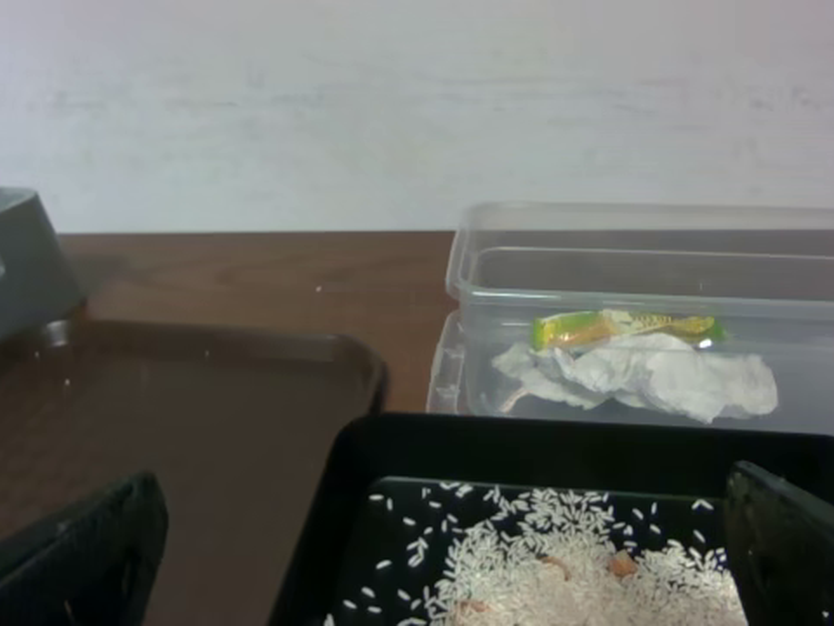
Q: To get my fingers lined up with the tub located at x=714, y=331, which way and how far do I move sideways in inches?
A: Right by 7.5 in.
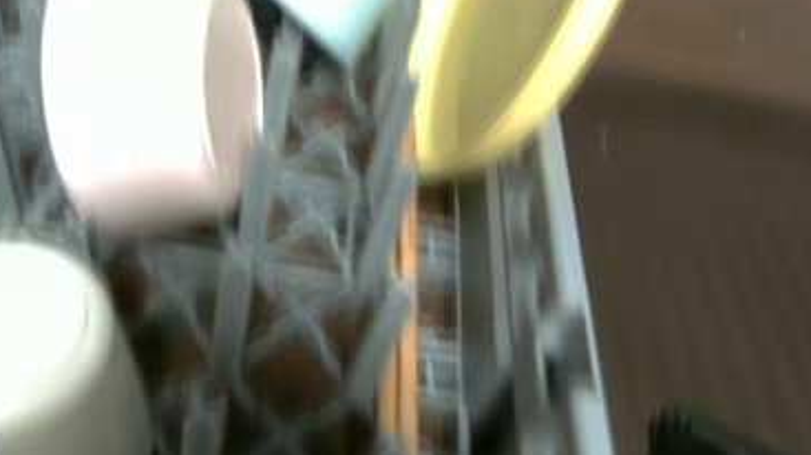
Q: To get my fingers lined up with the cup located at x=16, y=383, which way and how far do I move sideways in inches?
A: Left by 2.8 in.
